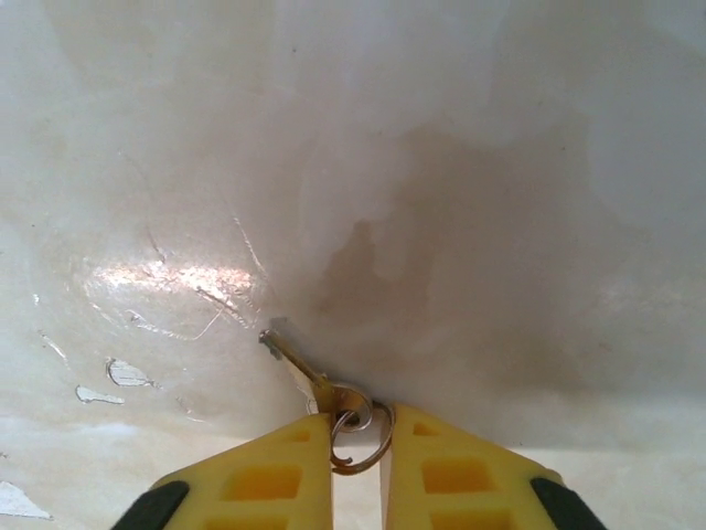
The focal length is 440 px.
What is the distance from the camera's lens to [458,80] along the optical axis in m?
0.065

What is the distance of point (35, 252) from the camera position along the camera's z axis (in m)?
0.080

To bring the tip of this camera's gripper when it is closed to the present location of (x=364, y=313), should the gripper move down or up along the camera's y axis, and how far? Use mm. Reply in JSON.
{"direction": "up", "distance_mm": 27}

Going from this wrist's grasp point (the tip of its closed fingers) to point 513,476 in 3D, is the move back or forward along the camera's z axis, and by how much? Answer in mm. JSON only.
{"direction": "back", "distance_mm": 29}

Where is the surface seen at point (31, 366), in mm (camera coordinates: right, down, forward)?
(-69, 21, 91)

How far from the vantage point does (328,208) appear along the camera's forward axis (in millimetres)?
74

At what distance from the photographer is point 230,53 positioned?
6.5cm

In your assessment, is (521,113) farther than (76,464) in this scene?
No

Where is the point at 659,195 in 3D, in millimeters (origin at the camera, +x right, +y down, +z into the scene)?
(50, -12, 71)

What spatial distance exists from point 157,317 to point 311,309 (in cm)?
3.1

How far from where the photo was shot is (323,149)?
70mm

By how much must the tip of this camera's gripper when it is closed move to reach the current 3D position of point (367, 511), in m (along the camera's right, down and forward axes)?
(0.003, 0.024, 0.012)

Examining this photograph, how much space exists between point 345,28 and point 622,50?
0.132ft

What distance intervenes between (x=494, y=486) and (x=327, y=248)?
0.046 m

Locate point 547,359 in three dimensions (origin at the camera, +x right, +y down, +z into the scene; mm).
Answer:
(38, 18, 85)

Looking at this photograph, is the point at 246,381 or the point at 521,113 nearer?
the point at 521,113

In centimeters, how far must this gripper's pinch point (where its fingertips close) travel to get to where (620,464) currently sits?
5.9

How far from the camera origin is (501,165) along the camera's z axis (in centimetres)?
7.0

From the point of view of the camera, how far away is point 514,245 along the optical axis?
75 mm

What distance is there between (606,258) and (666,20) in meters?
0.036

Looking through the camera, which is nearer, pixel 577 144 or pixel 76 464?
pixel 577 144

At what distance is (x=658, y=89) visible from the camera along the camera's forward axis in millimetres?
64

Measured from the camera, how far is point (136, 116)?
0.069 m
